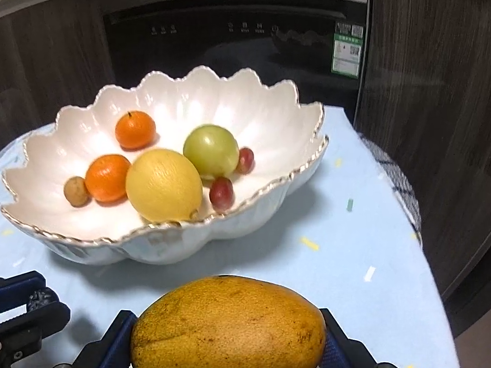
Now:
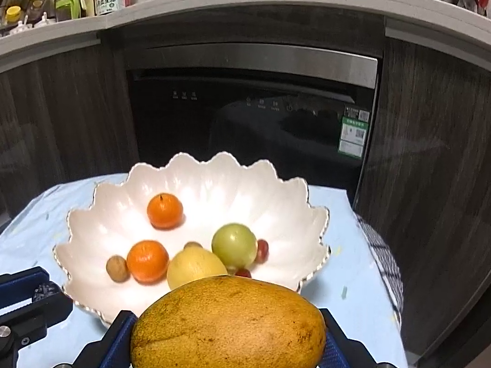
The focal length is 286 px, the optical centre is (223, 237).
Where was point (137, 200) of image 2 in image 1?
[104, 122]
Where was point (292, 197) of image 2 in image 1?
[280, 103]
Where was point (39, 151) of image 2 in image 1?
[15, 104]
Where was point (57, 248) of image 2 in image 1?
[7, 172]
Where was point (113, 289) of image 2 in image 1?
[70, 214]
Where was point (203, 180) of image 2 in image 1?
[179, 95]
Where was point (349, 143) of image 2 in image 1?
[343, 61]
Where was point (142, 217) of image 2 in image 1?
[109, 138]
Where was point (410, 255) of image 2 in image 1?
[418, 188]
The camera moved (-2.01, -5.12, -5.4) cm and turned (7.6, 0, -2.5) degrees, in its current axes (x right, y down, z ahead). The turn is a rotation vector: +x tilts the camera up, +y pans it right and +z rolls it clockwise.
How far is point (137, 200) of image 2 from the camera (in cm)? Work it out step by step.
Same point in image 1: (104, 122)
Lens distortion: too large to triangulate
Estimated depth ≈ 37.5 cm
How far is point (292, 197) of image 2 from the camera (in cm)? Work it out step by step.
Same point in image 1: (280, 103)
Lens distortion: too large to triangulate
Estimated depth ≈ 33.3 cm
